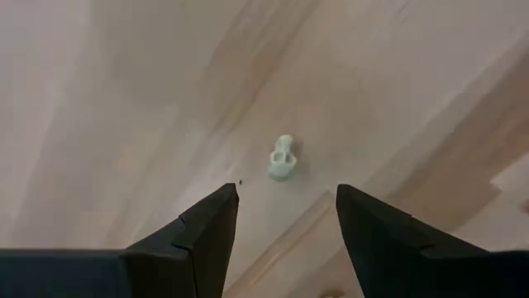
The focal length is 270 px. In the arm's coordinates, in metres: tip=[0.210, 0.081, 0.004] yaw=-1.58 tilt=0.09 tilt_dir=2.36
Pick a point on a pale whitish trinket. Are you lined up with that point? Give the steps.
Pale whitish trinket: at (281, 157)
Going straight down, the gripper lands at: (290, 170)
Gap right in the picture ≈ -0.004 m
Gap up in the picture ≈ 0.007 m
Picture right, in the arm's axes = (cos(yaw), sin(yaw)) = (cos(-1.58), sin(-1.58)) = (-0.009, -1.000)
Picture up, in the arm's axes = (-sin(yaw), cos(yaw)) = (1.000, -0.009)
Move = gap right * picture right + gap up * picture up = -0.004 * (-0.009, -1.000) + 0.007 * (1.000, -0.009) = (0.007, 0.004) m
Goal = tip + move = (0.210, 0.081) + (0.007, 0.004) = (0.217, 0.085) m
Distance to move = sqrt(0.007^2 + 0.004^2) = 0.008 m
Lined up (within 0.02 m)? 0.008 < 0.02, so yes
